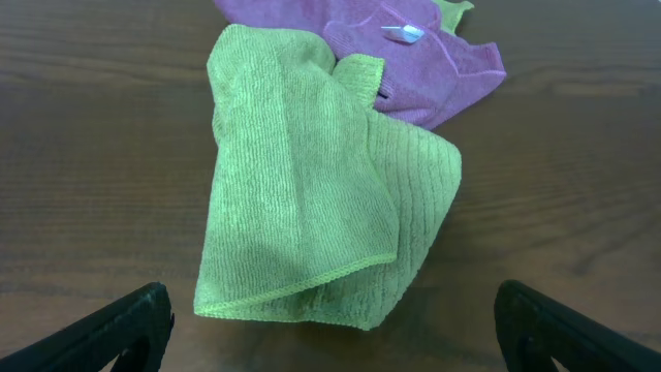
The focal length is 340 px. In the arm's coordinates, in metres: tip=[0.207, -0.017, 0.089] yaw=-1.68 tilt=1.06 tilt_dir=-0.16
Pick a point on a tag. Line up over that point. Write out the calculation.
Tag: pixel (407, 34)
Going straight down, the gripper lands at: (309, 361)
Offset right in the image: about 0.074 m
Offset up in the image: about 0.250 m
Image right, in the arm's axes = (cos(yaw), sin(yaw)) = (cos(-1.68), sin(-1.68)) = (-0.109, -0.994)
Image up, in the arm's axes = (-sin(yaw), cos(yaw)) = (0.994, -0.109)
Move = offset right * image right + offset up * image up = 0.074 * (-0.109, -0.994) + 0.250 * (0.994, -0.109) = (0.240, -0.101) m
Target = tip + move = (0.207, -0.017) + (0.240, -0.101) = (0.447, -0.118) m
Distance to move = sqrt(0.240^2 + (-0.101)^2) = 0.260 m
Lined up before moving (within 0.02 m)? 0.260 >= 0.02, so no
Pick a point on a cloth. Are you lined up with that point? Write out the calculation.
Cloth: pixel (441, 72)
Going straight down, the gripper lands at: (309, 361)
Offset right in the image: about 0.105 m
Offset up in the image: about 0.221 m
Image right, in the arm's axes = (cos(yaw), sin(yaw)) = (cos(-1.68), sin(-1.68)) = (-0.109, -0.994)
Image up, in the arm's axes = (-sin(yaw), cos(yaw)) = (0.994, -0.109)
Move = offset right * image right + offset up * image up = 0.105 * (-0.109, -0.994) + 0.221 * (0.994, -0.109) = (0.208, -0.128) m
Target = tip + move = (0.207, -0.017) + (0.208, -0.128) = (0.415, -0.145) m
Distance to move = sqrt(0.208^2 + (-0.128)^2) = 0.244 m
Lined up (within 0.02 m)? 0.244 >= 0.02, so no
